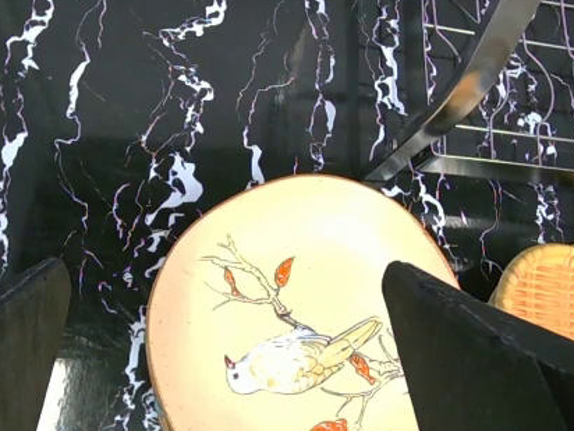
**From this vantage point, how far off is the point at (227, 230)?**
13.2 in

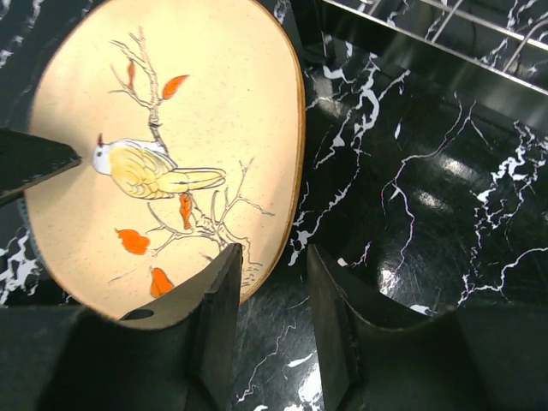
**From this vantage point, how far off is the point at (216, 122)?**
7.6 in

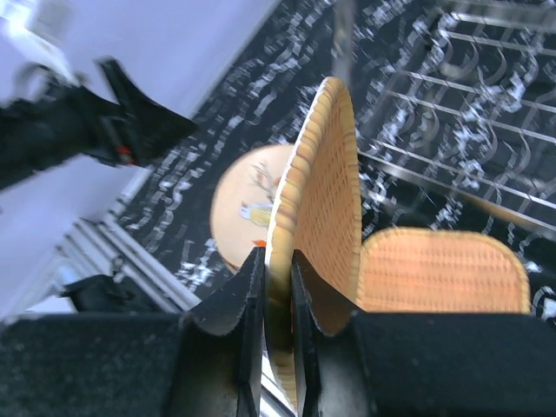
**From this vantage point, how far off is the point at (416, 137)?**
20.5 in

